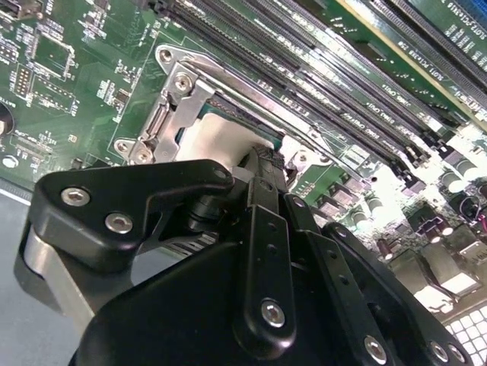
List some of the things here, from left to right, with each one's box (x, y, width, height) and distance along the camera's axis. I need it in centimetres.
- green motherboard: [0, 0, 487, 222], 14.4 cm
- black RAM slot: [169, 6, 228, 156], 12.7 cm
- black RAM slot: [193, 1, 232, 164], 15.1 cm
- black RAM slot: [242, 0, 75, 49], 12.6 cm
- silver cylindrical capacitor: [352, 210, 18, 20], 17.5 cm
- silver cylindrical capacitor: [367, 197, 19, 21], 16.9 cm
- silver cylindrical capacitor: [441, 172, 25, 21], 15.7 cm
- silver cylindrical capacitor: [455, 159, 27, 22], 15.4 cm

